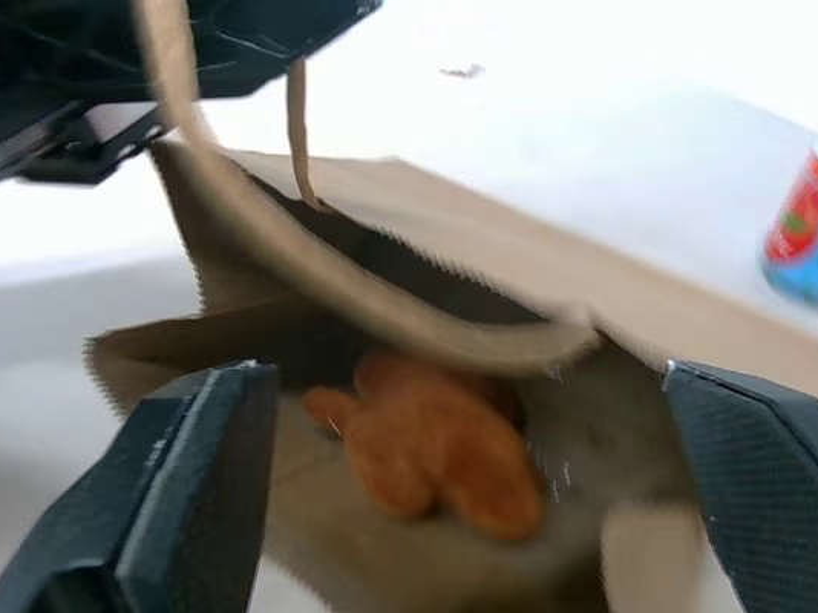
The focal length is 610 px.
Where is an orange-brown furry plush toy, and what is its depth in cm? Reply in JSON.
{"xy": [428, 429], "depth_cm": 20.5}
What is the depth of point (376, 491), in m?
0.203
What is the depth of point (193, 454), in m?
0.066
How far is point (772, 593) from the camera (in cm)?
7.3
